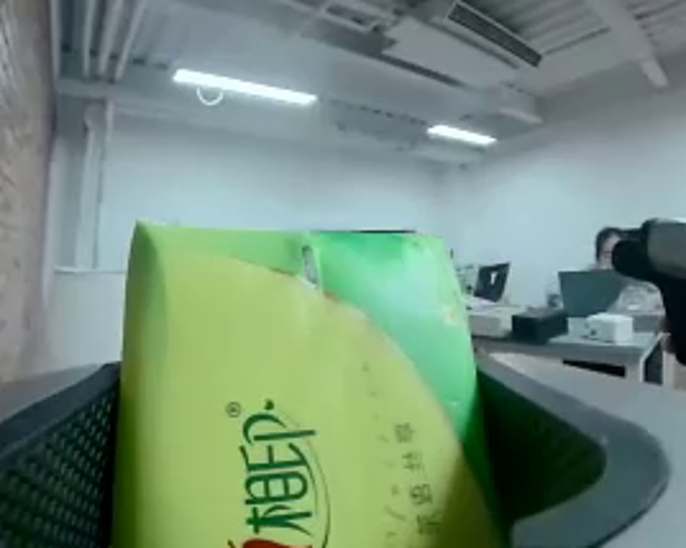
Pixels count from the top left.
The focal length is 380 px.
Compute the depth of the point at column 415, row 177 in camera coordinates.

539 cm

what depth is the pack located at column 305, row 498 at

10 cm

